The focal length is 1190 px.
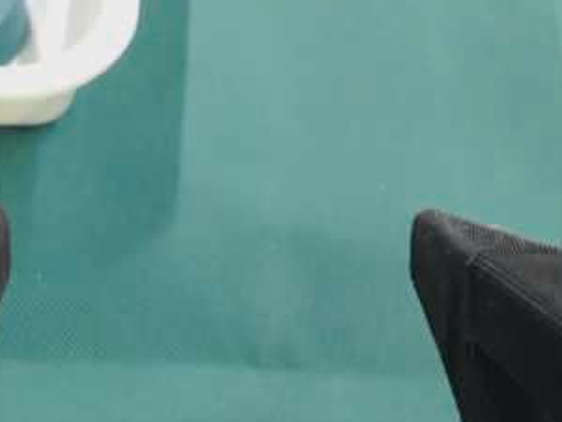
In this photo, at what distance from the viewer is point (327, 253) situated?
32.2cm

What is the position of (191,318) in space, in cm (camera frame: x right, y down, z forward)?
(-2.3, 2.8, 30.8)

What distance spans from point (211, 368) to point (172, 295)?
24 mm

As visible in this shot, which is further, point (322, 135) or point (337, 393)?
point (322, 135)

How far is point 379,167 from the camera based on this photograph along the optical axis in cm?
34.2

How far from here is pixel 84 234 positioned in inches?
12.71

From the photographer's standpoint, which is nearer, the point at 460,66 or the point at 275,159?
the point at 275,159

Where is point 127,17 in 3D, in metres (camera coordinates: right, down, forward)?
(-0.041, -0.052, 0.319)

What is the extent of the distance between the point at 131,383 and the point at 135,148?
0.255 ft

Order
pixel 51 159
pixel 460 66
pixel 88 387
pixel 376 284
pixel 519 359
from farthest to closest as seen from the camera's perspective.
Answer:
pixel 460 66 → pixel 51 159 → pixel 376 284 → pixel 88 387 → pixel 519 359

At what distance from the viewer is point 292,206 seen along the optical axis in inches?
13.05

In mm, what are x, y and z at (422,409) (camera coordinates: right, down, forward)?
(34, 48, 295)

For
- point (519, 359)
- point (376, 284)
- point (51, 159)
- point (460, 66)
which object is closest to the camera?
point (519, 359)

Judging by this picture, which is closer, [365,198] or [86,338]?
[86,338]

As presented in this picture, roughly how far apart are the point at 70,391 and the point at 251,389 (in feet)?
0.148

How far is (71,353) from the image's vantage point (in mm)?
300

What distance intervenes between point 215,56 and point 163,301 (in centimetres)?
9.1

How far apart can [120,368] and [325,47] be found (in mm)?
128

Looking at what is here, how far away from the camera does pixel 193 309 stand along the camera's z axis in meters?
0.309

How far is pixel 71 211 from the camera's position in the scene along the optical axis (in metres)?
0.327

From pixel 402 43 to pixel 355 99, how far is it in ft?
0.095

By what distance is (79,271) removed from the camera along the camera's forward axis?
315mm

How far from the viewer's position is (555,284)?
0.127m
